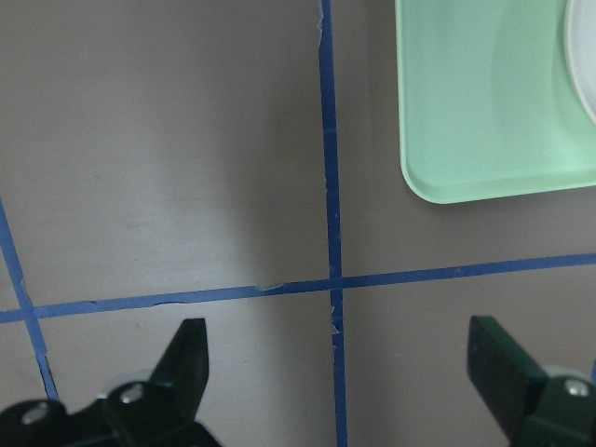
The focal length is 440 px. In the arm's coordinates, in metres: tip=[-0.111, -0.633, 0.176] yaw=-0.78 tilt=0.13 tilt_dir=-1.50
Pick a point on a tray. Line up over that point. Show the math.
Tray: at (495, 125)
Where the gripper would land: (302, 206)
Gap right in the image ≈ 0.144 m
Gap up in the image ≈ 0.056 m
Image right, in the arm's axes = (cos(yaw), sin(yaw)) = (cos(-0.78), sin(-0.78)) = (0.711, -0.703)
Image up, in the arm's axes = (-sin(yaw), cos(yaw)) = (0.703, 0.711)
Move = gap right × image right + gap up × image up = 0.144 × (0.711, -0.703) + 0.056 × (0.703, 0.711) = (0.142, -0.061) m
Goal = tip + move = (-0.111, -0.633) + (0.142, -0.061) = (0.031, -0.694) m
Distance to move = √(0.142² + (-0.061)²) = 0.155 m
Lined up before the move (within 0.02 m)? 0.155 ≥ 0.02, so no
